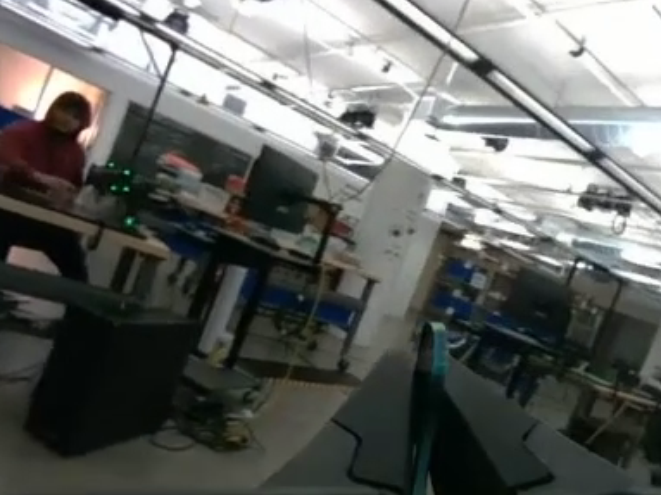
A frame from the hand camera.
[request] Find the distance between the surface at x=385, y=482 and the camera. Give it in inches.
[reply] Roughly 2.3 in.
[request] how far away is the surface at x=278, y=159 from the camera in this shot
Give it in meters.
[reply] About 3.129 m.
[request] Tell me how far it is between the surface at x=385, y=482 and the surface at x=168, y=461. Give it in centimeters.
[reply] My estimate is 269.6 cm.
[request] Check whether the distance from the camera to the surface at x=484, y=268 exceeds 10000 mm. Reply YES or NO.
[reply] NO
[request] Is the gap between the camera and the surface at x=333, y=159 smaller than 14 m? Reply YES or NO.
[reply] YES
